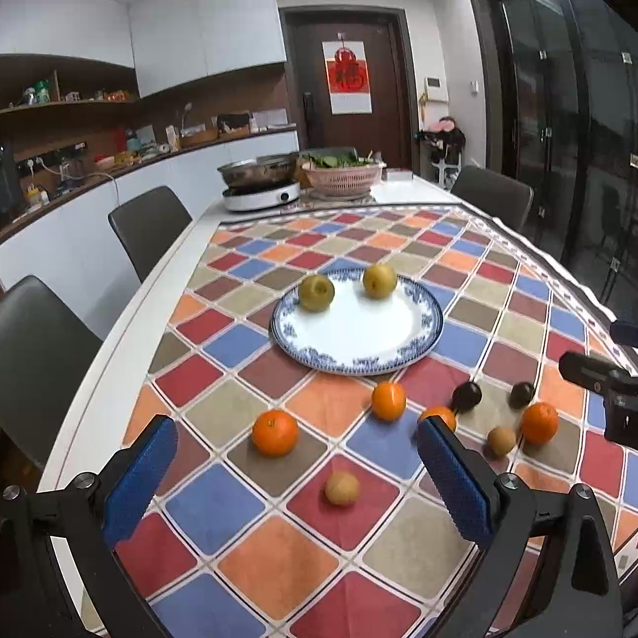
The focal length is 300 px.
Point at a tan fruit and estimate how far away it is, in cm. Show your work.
Pixel: (380, 280)
Endpoints: (380, 263), (380, 299)
Size in the image = 299 - 263 = 36 px
Real size ~ 4.9 cm
Distance = focal length * real size / size in the image = 300 * 4.9 / 36 = 40.8 cm
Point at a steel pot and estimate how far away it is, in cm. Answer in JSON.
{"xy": [263, 171], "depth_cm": 77.0}
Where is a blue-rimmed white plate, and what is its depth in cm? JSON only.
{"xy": [361, 335], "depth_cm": 36.0}
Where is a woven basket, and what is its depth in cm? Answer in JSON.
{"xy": [337, 182], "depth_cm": 78.5}
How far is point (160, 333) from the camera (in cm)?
42.2
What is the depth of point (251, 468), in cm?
24.6
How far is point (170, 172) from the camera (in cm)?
166.4
